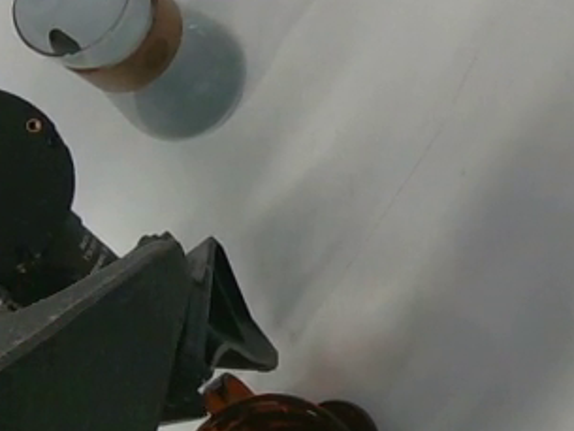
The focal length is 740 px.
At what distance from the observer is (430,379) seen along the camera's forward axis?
1.391ft

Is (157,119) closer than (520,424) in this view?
No

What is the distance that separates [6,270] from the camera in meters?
0.240

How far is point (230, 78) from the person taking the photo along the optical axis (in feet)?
1.672

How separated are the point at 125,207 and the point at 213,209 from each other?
6.5 centimetres

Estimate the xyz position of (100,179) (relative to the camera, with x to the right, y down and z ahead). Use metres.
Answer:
(-0.126, -0.025, 0.529)

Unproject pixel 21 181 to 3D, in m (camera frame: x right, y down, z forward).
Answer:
(-0.080, -0.011, 0.240)

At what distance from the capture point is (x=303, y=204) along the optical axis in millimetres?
472

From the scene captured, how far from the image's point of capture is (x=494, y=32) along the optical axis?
45.0 cm

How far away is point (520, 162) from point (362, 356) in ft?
0.490

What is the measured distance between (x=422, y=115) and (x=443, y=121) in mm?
14

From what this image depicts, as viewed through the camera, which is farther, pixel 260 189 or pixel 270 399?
pixel 260 189

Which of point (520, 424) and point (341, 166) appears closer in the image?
point (520, 424)

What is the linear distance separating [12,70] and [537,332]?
42.1 centimetres

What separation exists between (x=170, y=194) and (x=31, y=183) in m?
0.266

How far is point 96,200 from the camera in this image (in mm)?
527

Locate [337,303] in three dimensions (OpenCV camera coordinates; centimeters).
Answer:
(3.2, 5.3, 45.2)

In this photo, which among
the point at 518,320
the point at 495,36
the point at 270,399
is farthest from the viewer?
the point at 495,36

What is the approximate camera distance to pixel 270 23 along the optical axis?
0.507 meters

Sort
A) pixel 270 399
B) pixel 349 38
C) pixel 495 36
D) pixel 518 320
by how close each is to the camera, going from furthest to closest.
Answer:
pixel 349 38
pixel 495 36
pixel 518 320
pixel 270 399

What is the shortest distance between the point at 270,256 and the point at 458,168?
13.0 centimetres

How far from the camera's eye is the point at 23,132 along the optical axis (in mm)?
240

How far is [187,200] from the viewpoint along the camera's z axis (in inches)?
19.78
